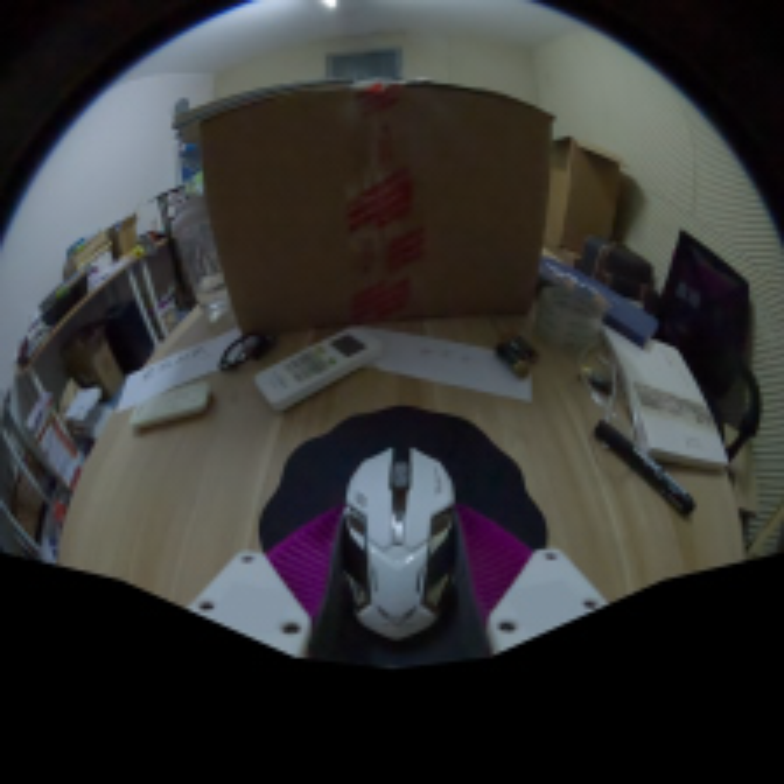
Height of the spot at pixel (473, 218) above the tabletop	13.9 cm
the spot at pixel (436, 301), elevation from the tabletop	2.9 cm
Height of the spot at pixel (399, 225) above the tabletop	13.2 cm
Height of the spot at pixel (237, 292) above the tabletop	7.3 cm
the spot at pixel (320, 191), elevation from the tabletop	17.9 cm
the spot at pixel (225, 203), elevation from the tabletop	19.0 cm
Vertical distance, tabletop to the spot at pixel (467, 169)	20.0 cm
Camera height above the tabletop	20.0 cm
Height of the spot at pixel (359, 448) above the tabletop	0.0 cm
